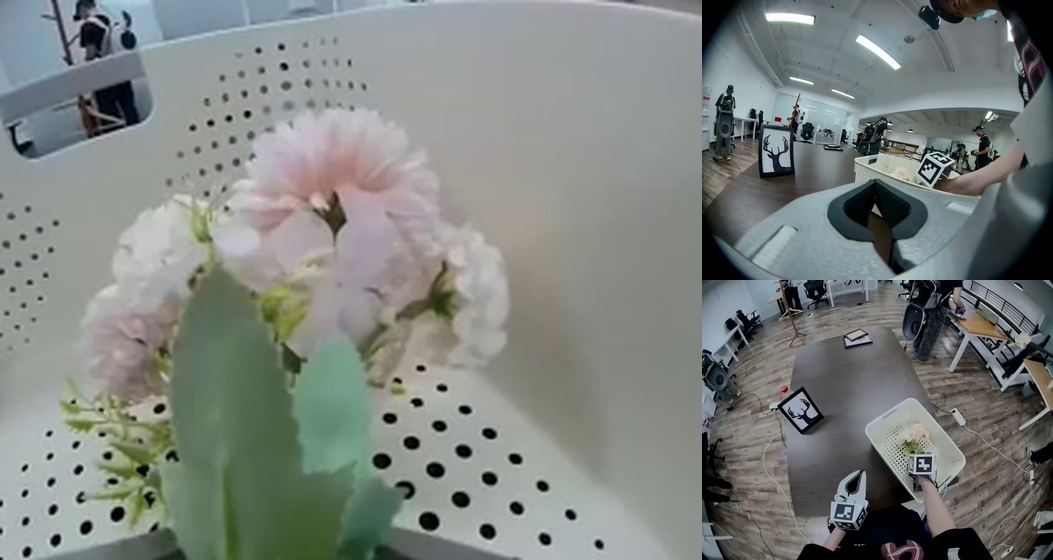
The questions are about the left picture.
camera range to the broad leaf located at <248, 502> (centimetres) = 6.5
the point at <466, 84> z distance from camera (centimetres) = 12.2
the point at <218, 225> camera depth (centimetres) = 10.2
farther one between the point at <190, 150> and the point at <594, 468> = point at <190, 150>
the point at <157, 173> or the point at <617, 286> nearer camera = point at <617, 286>
